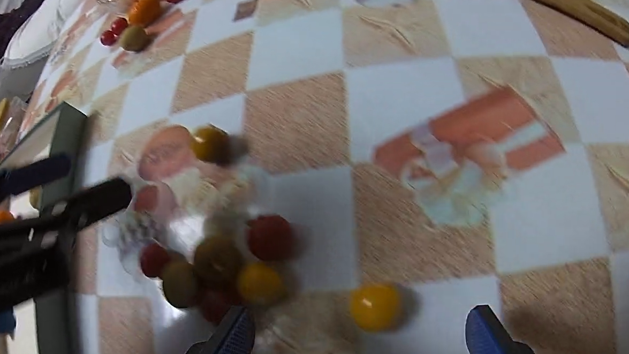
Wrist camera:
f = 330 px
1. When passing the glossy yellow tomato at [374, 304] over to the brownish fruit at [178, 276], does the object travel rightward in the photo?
no
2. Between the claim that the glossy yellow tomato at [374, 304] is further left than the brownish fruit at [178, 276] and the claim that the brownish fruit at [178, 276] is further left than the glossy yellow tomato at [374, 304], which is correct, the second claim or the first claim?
the second claim
